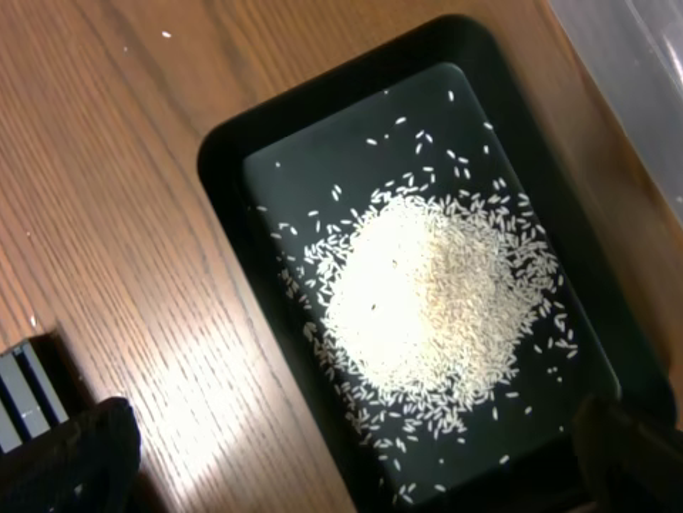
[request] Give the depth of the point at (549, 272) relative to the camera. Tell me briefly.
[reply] About 288 mm from the camera.
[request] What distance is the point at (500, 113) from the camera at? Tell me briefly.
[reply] Approximately 285 mm.
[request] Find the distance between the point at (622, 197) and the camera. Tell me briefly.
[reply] About 289 mm.
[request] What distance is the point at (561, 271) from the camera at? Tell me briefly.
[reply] Roughly 288 mm from the viewpoint.
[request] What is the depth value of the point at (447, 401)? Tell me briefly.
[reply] It's 289 mm away.
